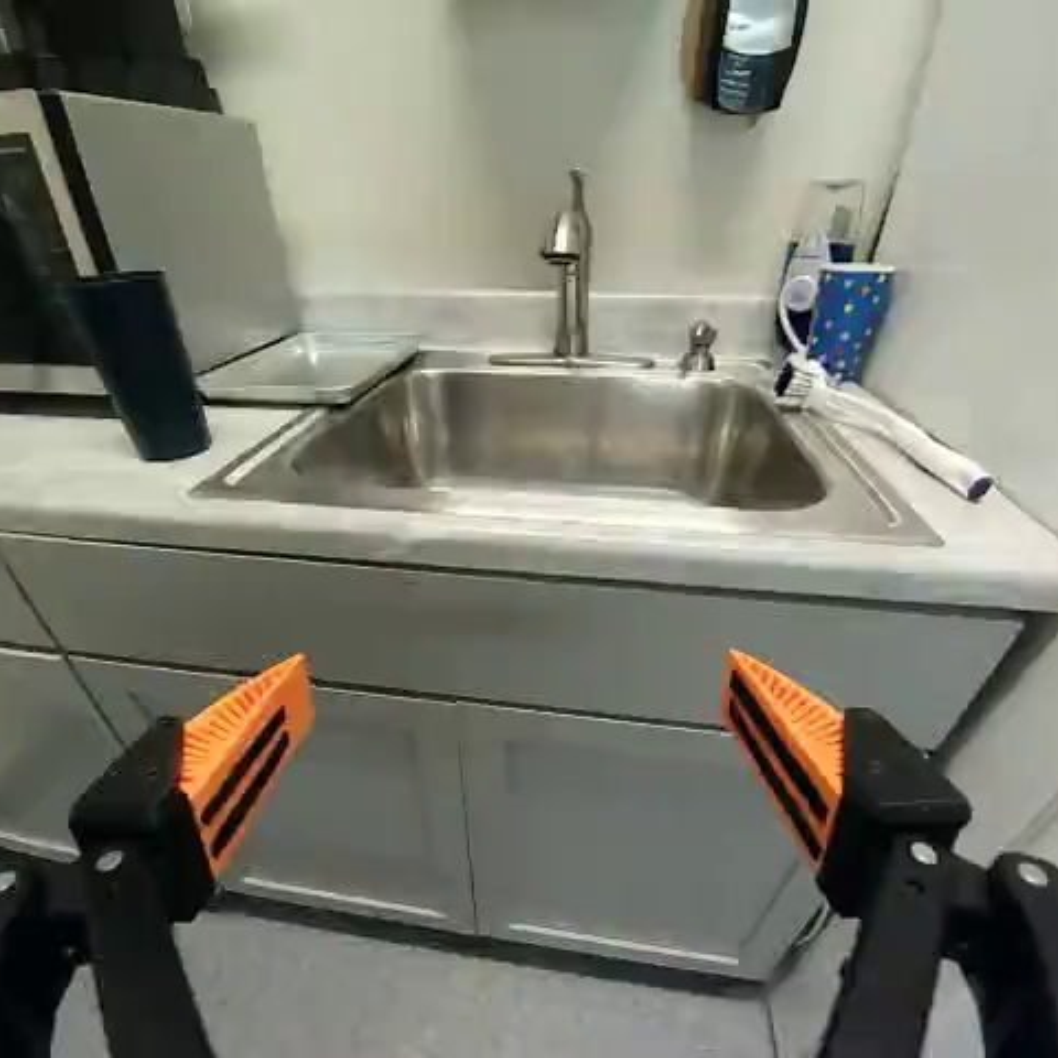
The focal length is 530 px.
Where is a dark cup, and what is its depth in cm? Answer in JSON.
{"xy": [144, 371], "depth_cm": 49.2}
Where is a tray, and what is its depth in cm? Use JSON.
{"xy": [311, 366], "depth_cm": 84.6}
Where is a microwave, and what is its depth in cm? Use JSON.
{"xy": [173, 210], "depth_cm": 62.7}
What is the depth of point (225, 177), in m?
0.715
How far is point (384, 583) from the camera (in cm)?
46.4
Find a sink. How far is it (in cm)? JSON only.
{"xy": [547, 452], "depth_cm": 86.2}
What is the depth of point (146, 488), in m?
0.499
